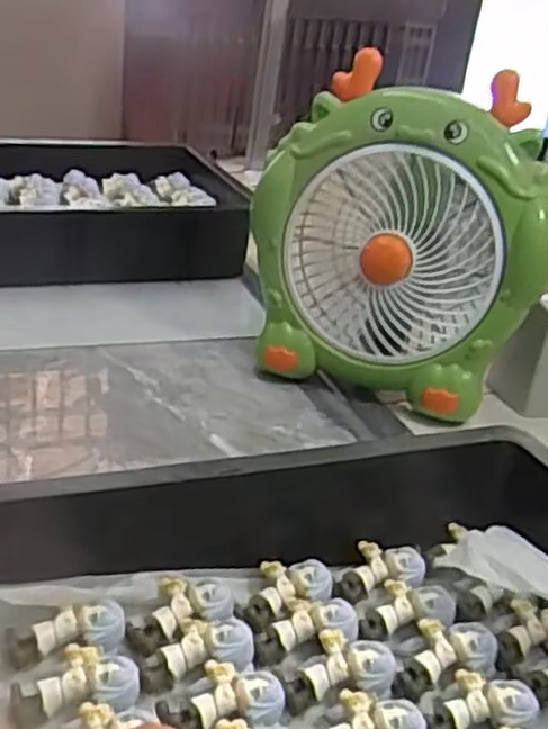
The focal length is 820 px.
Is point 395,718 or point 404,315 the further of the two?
point 404,315

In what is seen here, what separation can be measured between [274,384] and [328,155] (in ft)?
0.674

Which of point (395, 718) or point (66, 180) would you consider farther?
point (66, 180)

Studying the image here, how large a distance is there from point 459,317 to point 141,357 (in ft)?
0.965

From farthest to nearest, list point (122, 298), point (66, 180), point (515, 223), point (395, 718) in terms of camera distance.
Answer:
1. point (66, 180)
2. point (122, 298)
3. point (515, 223)
4. point (395, 718)

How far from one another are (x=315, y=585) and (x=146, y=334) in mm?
409

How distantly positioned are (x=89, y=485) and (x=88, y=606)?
6.6cm

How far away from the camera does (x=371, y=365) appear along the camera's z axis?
0.723 m

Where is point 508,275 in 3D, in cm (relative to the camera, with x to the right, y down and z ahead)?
(18.2, -6.9, 65.6)

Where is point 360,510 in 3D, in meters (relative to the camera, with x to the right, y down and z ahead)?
(0.059, 0.100, 0.564)

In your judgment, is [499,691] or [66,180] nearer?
[499,691]

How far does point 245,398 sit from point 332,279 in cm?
14.6

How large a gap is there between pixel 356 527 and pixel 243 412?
17.8 centimetres

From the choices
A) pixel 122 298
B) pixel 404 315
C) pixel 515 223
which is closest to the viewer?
pixel 515 223

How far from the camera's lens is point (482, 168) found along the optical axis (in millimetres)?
650

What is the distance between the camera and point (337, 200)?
725 millimetres

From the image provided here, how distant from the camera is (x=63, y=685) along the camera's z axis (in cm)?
38.9

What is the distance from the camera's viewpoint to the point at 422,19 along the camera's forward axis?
2.525 meters

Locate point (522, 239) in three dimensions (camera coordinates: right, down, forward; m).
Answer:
(0.191, -0.096, 0.650)

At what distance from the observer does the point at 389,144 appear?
66.6 centimetres

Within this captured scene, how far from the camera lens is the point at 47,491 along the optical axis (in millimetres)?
421

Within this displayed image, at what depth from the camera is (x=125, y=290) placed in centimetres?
91.0

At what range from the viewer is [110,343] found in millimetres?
792
